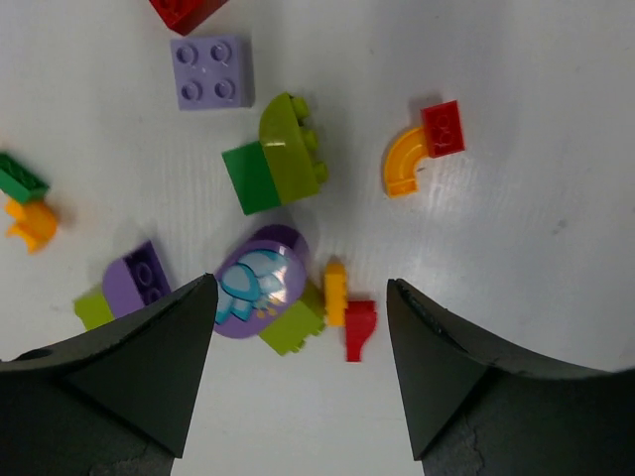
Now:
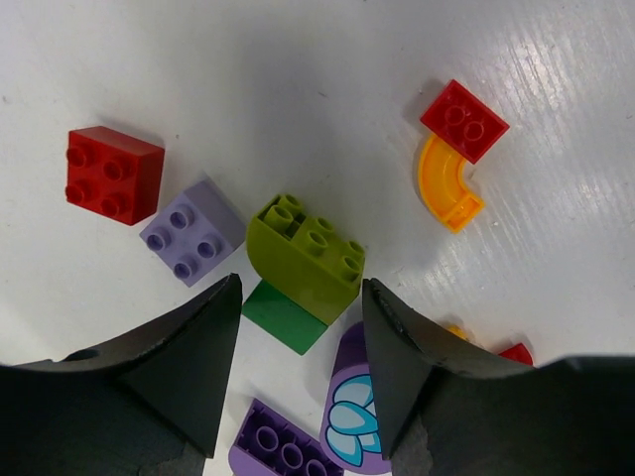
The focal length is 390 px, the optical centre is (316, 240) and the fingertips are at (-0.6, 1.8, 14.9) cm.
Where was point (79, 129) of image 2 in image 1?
out of view
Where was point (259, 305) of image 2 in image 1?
[243, 162]
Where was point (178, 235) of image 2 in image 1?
[205, 63]
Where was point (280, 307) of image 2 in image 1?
[259, 174]
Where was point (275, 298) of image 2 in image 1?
[260, 164]
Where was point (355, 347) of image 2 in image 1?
[280, 231]
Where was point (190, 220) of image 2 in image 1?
[225, 60]
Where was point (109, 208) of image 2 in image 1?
[163, 0]
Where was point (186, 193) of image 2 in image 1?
[236, 39]
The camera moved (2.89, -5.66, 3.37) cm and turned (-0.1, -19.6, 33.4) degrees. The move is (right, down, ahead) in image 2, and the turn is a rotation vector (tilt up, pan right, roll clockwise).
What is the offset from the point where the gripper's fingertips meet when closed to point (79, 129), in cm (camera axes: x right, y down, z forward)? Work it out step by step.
Same point in image 1: out of view, so can't triangulate
Depth ≈ 15.7 cm
Right of the camera ≈ -9.7 cm
Down from the camera ≈ -4.5 cm
Offset = (right, down, depth) − fingertips = (-9.7, -4.5, 15.7) − (-0.6, 1.8, 14.9) = (-9.1, -6.3, 0.8) cm
Would closing now pinch that exact spot? no
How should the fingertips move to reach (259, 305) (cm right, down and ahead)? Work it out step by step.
Same point in image 1: (243, 162)
Lens distortion: small
Corrected for the turn = (243, 162) rotated by (0.1, 19.6, -33.4) degrees = (340, 177)
Shift in y = 177 − 305 = -128 px
Pixels from centre = 177 − 240 = -63 px
Depth = (focal length × move down − pixels from centre × move ahead) ÷ shift = (390 × (-5.66) − (-63) × 3.37) ÷ (-128) = (-2207.4 − (-212.31)) ÷ (-128) = -1995.09 ÷ (-128) = 15.6 cm
Right of the camera = (x − centre x) × depth ÷ focal length = (259 − 316) × 15.6 ÷ 390 = -2.3 cm
Down from the camera = (y − centre y) × depth ÷ focal length = (305 − 240) × 15.6 ÷ 390 = 2.6 cm
Offset = (right, down, depth) − fingertips = (-2.3, 2.6, 15.6) − (-0.6, 1.8, 14.9) = (-1.7, 0.8, 0.7) cm
Would closing now pinch that exact spot? maybe
